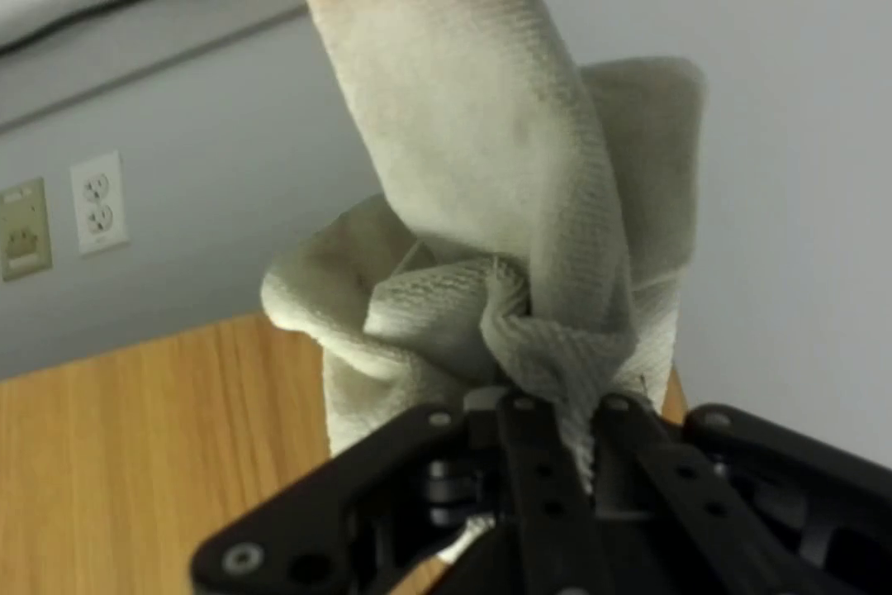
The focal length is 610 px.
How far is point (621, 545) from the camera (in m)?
0.09
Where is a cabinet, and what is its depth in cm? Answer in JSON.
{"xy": [95, 463], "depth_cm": 23.1}
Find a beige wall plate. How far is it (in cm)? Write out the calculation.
Position in the image: (23, 229)
Edge pixels: (18, 184), (27, 275)
Size in pixels = √((27 - 18)² + (275 - 184)²) = 91 px
Actual size ≈ 11.8 cm
Depth = focal length · actual size / size in pixels = 610 · 11.8 / 91 = 79.1 cm
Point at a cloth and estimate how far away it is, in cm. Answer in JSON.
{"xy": [484, 149], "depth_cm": 14.9}
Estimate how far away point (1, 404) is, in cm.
24.8
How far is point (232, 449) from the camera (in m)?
0.21
